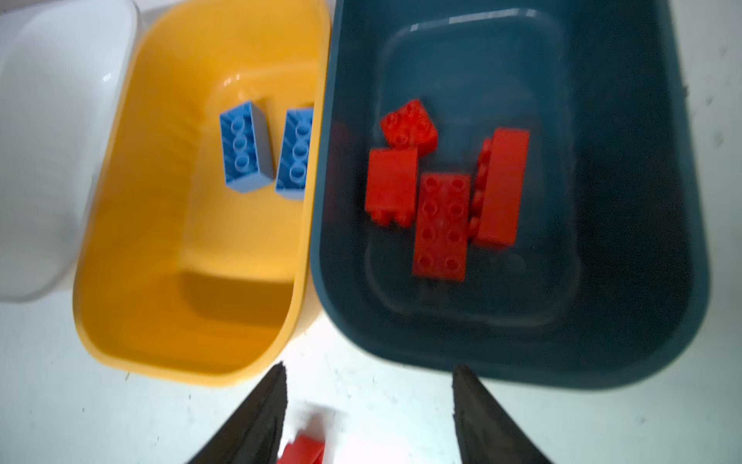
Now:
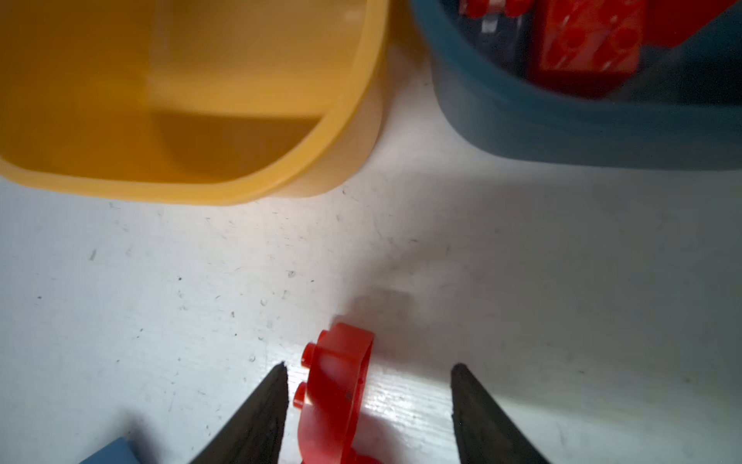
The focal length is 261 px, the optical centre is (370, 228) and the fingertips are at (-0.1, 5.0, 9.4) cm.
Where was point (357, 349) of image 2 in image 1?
[313, 454]
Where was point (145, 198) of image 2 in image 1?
[183, 381]
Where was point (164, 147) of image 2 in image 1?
[189, 298]
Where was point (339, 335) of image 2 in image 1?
[301, 445]
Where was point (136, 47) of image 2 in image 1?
[173, 234]
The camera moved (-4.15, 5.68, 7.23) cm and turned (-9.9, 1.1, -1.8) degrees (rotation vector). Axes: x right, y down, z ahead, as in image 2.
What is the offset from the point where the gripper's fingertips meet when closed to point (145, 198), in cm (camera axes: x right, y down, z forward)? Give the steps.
In image 1: (183, 381)
Lens distortion: small, but non-square pixels can throw off triangulation
Depth ≈ 7.8 cm
Right of the camera = (x − centre x) × depth ÷ focal length = (145 − 370) × 7.8 ÷ 261 = -6.7 cm
Down from the camera = (y − centre y) × depth ÷ focal length = (198 − 228) × 7.8 ÷ 261 = -0.9 cm
Offset = (right, down, depth) − fingertips = (-6.7, -0.9, 7.8) − (-0.1, 5.0, 9.4) = (-6.6, -5.9, -1.6) cm
If I closed now, would that point be between the fingertips? no
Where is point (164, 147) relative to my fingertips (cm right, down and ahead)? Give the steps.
In image 1: (189, 298)
Lens distortion: small, but non-square pixels can throw off triangulation
Depth ≈ 15.2 cm
Right of the camera ≈ -12.0 cm
Down from the camera ≈ -4.4 cm
Offset = (right, down, depth) − fingertips = (-12.0, -4.4, 15.2) − (-0.1, 5.0, 9.4) = (-11.9, -9.4, 5.8) cm
If I closed now, would that point be between the fingertips? no
